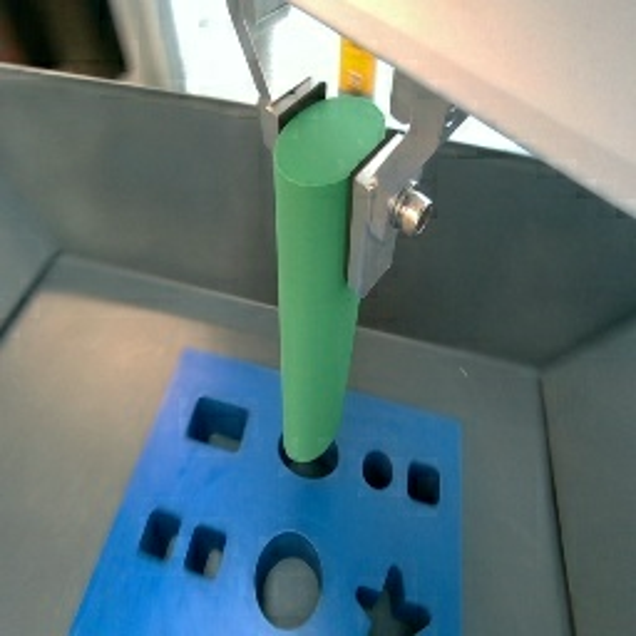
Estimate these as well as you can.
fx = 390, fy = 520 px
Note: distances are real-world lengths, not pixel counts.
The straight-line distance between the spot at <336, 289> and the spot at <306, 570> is 0.215 meters.
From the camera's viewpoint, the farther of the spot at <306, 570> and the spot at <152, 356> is the spot at <152, 356>.
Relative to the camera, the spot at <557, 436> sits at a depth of 0.335 meters.
